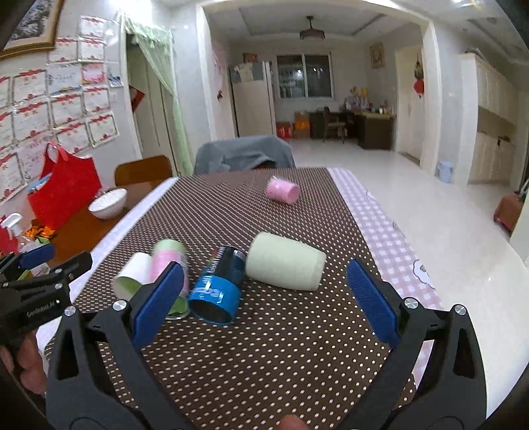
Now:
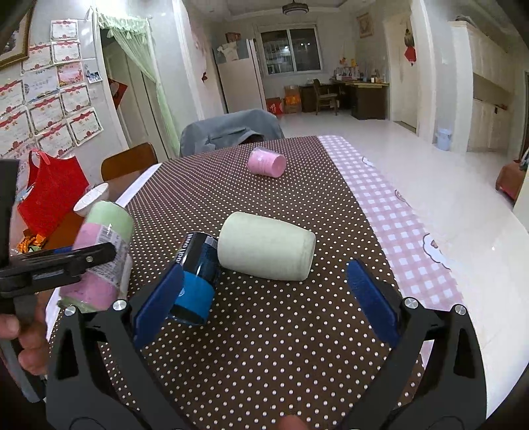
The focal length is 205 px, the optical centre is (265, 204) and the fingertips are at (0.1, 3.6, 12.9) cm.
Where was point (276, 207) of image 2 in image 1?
[290, 230]
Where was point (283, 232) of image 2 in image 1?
[301, 250]
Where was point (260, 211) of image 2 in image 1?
[276, 232]
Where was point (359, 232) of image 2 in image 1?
[360, 255]
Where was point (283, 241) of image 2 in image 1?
[300, 258]
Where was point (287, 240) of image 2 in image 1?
[303, 257]
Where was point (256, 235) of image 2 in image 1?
[279, 251]
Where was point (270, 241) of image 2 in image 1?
[289, 257]
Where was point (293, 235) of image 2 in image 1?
[309, 253]
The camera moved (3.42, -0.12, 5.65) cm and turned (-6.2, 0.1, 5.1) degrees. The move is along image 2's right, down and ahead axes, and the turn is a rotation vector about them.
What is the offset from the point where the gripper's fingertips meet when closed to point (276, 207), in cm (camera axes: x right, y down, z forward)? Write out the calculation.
Same point in image 1: (290, 230)
Lens distortion: small
Corrected for the turn = (290, 230) rotated by (6.2, -0.1, -5.1) degrees = (291, 205)
Parallax in x = 291 - 276 = 15 px
Pixels from centre = 291 - 265 = 26 px
Depth = (focal length * move right - pixels from centre * move ahead) / parallax = (205 * 3.42 - 26 * 5.65) / 15 = (701.1 - 146.9) / 15 = 554.2 / 15 = 36.9 cm
Right of the camera = (x - centre x) * depth / focal length = (276 - 265) * 36.9 / 205 = 2.0 cm
Down from the camera = (y - centre y) * depth / focal length = (207 - 204) * 36.9 / 205 = 0.5 cm
From the fingertips = (right, down, depth) - fingertips = (2.0, 0.5, 36.9) - (0.1, 3.6, 12.9) = (1.9, -3.1, 24.0) cm
Would closing now pinch that exact spot? no
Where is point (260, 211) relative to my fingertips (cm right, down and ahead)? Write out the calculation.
Same point in image 1: (276, 232)
Lens distortion: small
Corrected for the turn = (276, 232) rotated by (6.2, -0.1, -5.1) degrees = (277, 209)
Parallax in x = 277 - 260 = 17 px
Pixels from centre = 277 - 265 = 12 px
Depth = (focal length * move right - pixels from centre * move ahead) / parallax = (205 * 3.42 - 12 * 5.65) / 17 = (701.1 - 67.8) / 17 = 633.3 / 17 = 37.3 cm
Right of the camera = (x - centre x) * depth / focal length = (260 - 265) * 37.3 / 205 = -0.9 cm
Down from the camera = (y - centre y) * depth / focal length = (211 - 204) * 37.3 / 205 = 1.3 cm
From the fingertips = (right, down, depth) - fingertips = (-0.9, 1.3, 37.3) - (0.1, 3.6, 12.9) = (-1.0, -2.3, 24.4) cm
Would closing now pinch that exact spot? no
